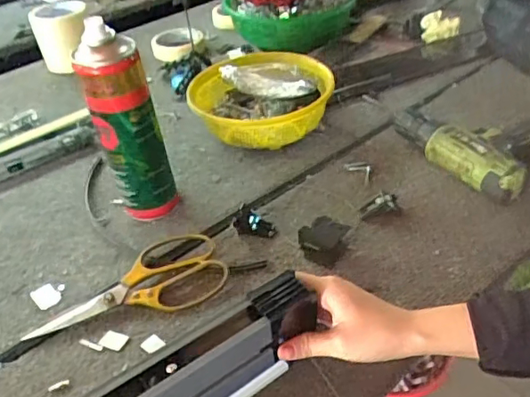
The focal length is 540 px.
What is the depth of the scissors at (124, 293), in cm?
54.9
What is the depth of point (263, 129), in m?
0.717
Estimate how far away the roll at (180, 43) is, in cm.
99.7
